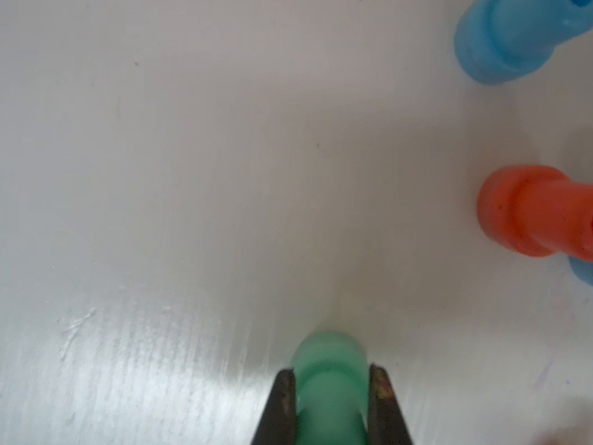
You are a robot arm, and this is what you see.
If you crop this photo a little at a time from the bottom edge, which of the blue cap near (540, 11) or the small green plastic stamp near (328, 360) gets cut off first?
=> The small green plastic stamp
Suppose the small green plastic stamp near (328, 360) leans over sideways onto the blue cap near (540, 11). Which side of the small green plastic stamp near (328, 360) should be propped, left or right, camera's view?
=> Right
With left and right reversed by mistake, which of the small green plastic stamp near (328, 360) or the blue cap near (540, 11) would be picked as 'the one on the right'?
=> The small green plastic stamp
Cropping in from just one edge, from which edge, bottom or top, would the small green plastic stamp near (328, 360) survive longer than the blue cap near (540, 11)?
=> Top
